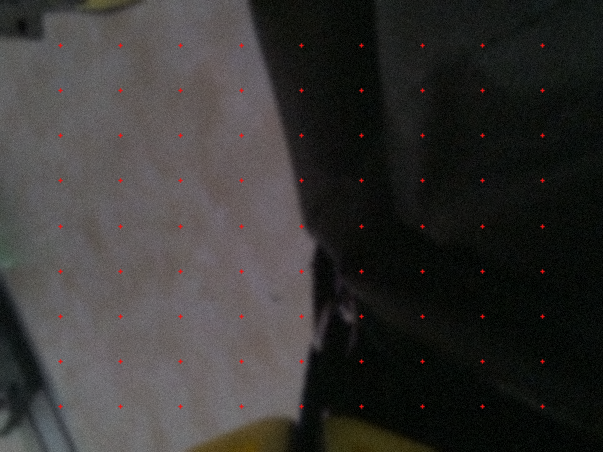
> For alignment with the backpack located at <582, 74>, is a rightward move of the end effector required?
Yes
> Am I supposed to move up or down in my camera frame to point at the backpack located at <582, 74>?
Up
